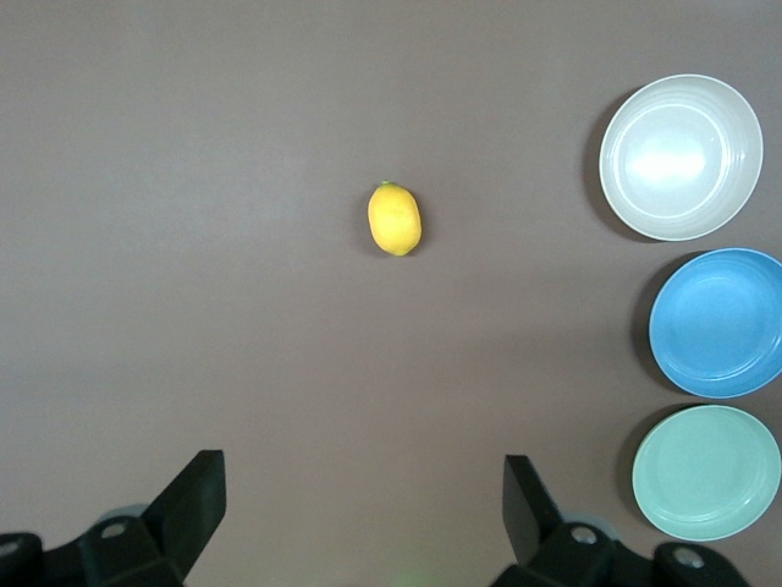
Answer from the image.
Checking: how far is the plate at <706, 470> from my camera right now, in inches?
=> around 25.7 inches
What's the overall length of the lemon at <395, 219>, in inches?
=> around 3.4 inches
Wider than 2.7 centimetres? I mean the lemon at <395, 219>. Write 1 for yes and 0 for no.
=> 1
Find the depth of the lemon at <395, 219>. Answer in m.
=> around 0.559 metres
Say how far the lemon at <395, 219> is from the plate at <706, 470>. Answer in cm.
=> around 55.3 centimetres
